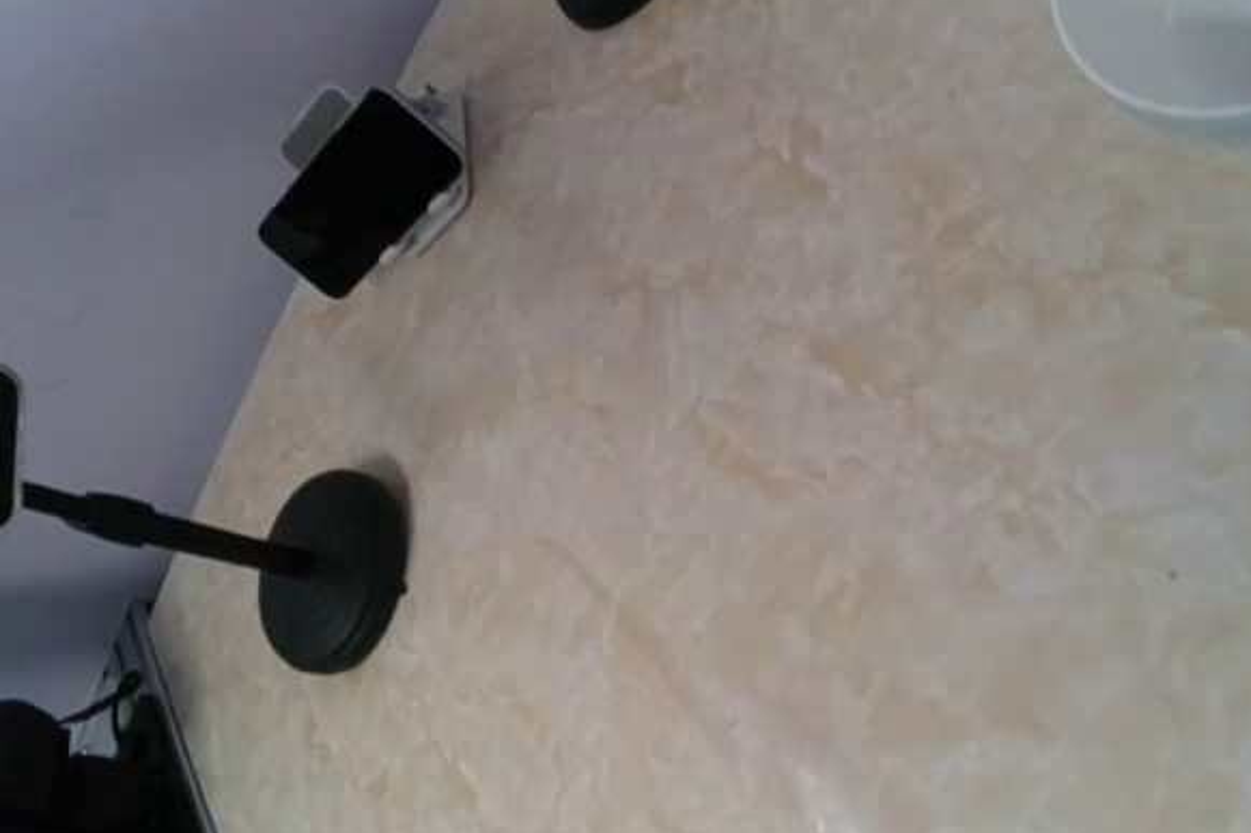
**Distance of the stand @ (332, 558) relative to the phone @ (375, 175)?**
Approximately 21.7 centimeters.

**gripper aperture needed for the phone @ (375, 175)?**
Approximately 6.8 centimeters.

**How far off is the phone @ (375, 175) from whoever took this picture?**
Approximately 60.8 centimeters.

